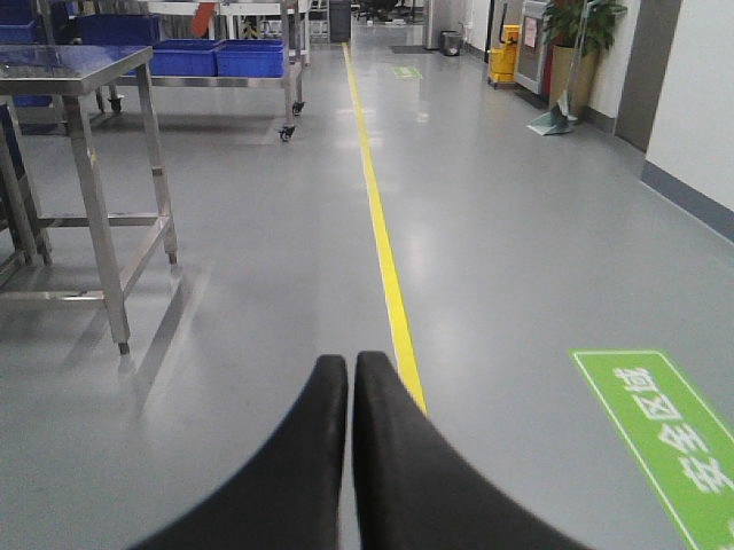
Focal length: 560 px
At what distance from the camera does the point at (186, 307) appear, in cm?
186.6
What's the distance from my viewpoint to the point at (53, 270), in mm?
2075
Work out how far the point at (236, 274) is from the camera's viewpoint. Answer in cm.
207.6
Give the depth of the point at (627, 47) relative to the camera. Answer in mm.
3707
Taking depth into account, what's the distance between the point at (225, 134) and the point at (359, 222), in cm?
165.9
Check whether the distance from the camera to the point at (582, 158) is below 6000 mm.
Yes
